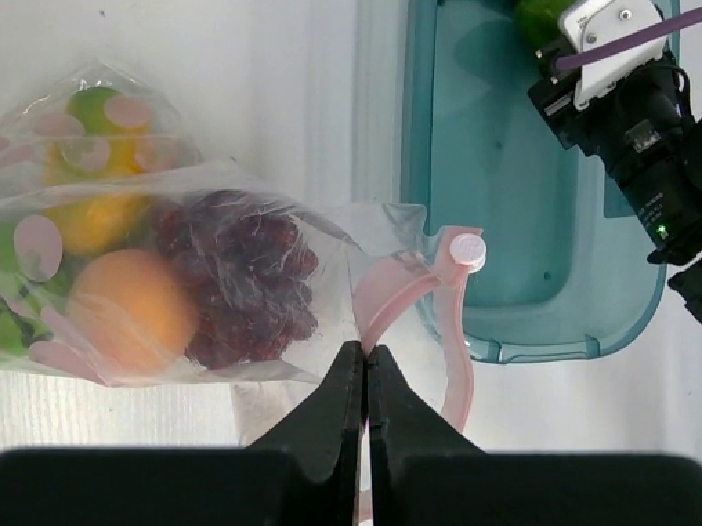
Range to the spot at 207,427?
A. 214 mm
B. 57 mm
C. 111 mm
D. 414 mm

D

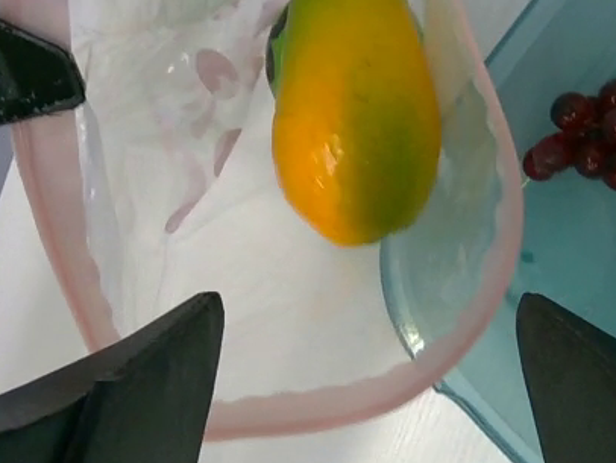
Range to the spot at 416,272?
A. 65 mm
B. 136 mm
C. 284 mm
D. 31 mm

C

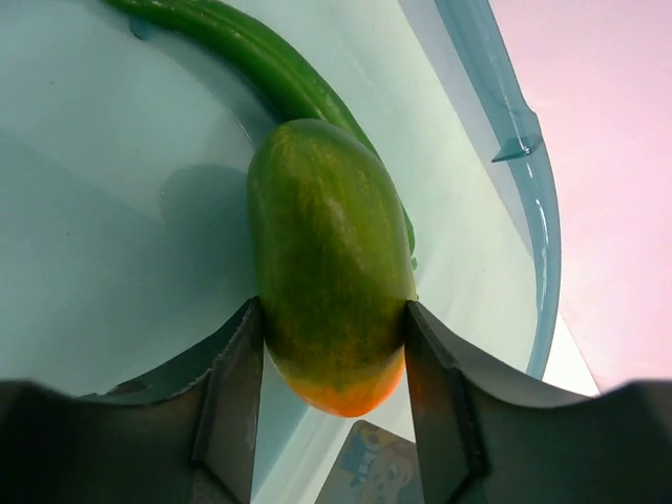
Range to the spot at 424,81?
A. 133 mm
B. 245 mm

B

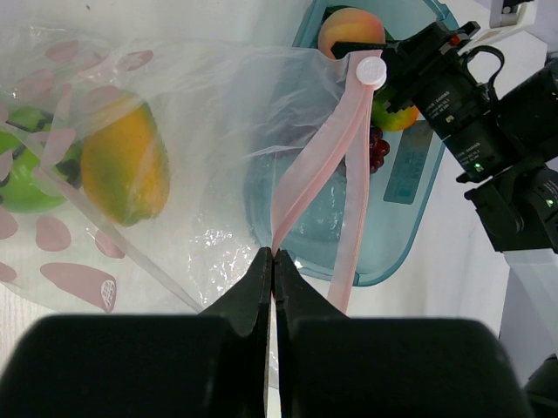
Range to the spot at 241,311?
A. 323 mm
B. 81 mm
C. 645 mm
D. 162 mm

B

